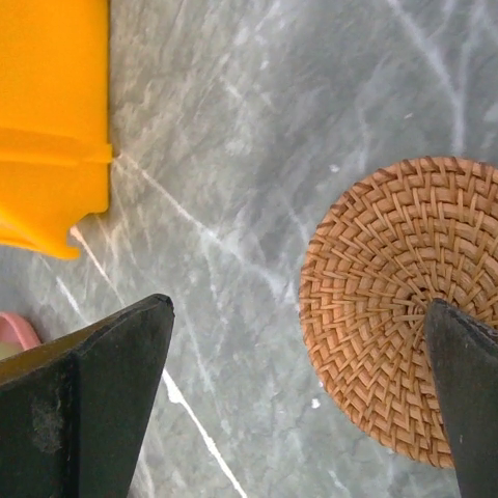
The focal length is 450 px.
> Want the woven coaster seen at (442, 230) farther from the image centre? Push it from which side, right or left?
Left
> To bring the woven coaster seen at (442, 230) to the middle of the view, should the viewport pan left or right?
Right
